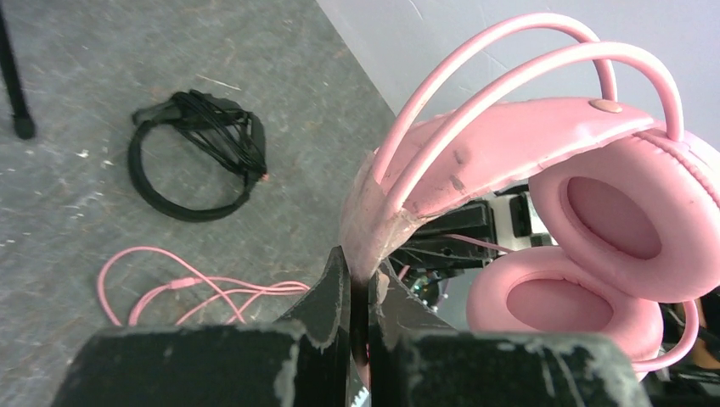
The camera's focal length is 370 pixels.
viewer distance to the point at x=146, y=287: 41.8 cm.
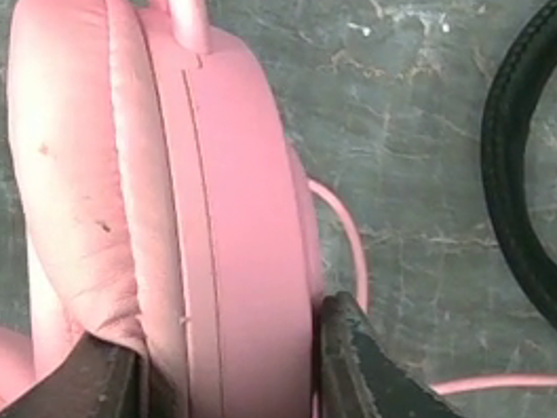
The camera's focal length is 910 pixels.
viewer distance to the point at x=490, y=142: 31.8 cm.
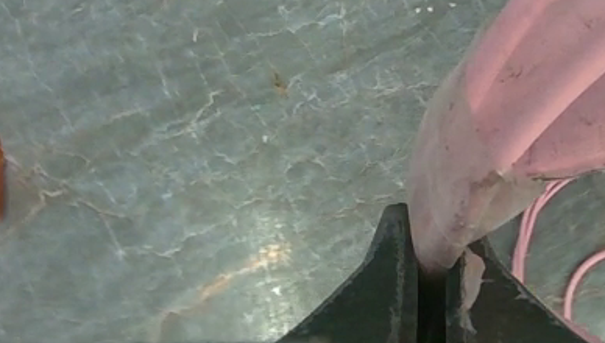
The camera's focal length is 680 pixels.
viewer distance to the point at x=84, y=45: 41.2 cm.
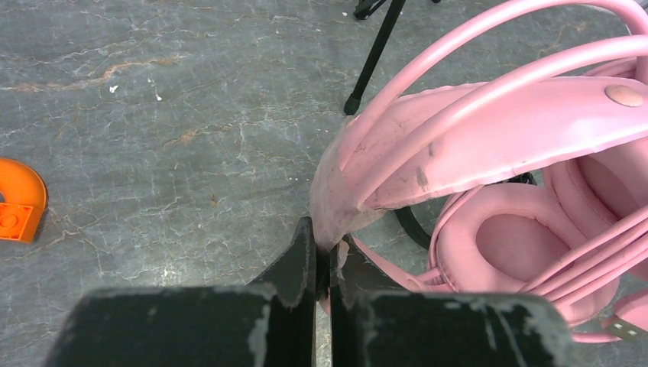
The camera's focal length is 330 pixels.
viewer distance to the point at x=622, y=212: 14.2 cm.
